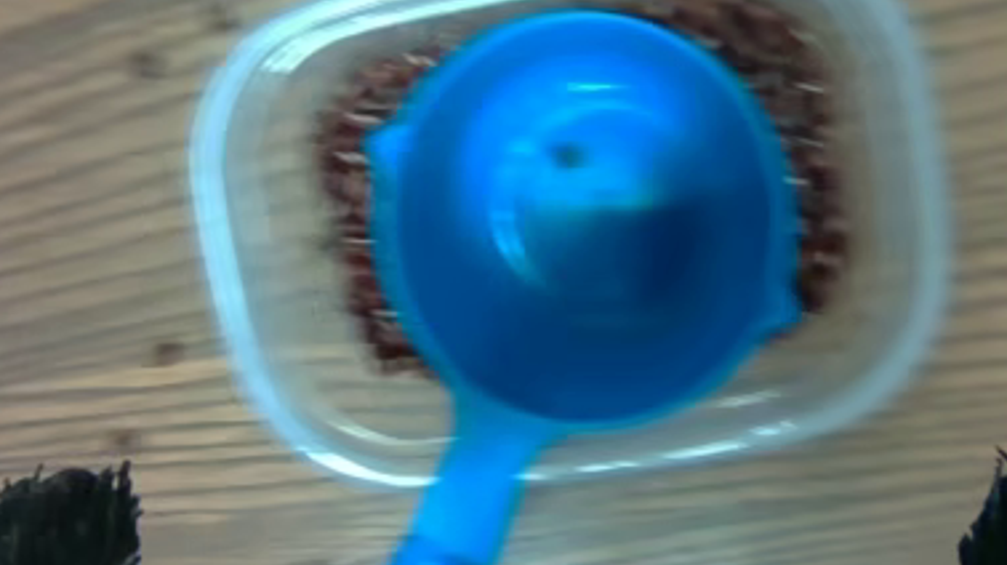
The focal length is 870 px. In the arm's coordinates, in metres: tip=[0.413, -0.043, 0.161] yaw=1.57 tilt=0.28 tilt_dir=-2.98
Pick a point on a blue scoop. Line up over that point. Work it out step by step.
Blue scoop: pixel (587, 206)
Spot straight below the gripper: (585, 257)
Gap right in the picture ≈ 0.000 m
Gap up in the picture ≈ 0.014 m
Picture right, in the arm's axes = (cos(yaw), sin(yaw)) = (cos(1.57), sin(1.57)) = (0.001, 1.000)
Picture up, in the arm's axes = (-sin(yaw), cos(yaw)) = (-1.000, 0.001)
Move = gap right × picture right + gap up × picture up = 0.000 × (0.001, 1.000) + 0.014 × (-1.000, 0.001) = (-0.014, 0.000) m
New position = tip + move = (0.413, -0.043) + (-0.014, 0.000) = (0.399, -0.043) m
Length of the move = √((-0.014)² + 0.000²) = 0.014 m
Lined up before the move (within 0.02 m)? 0.014 < 0.02, so yes
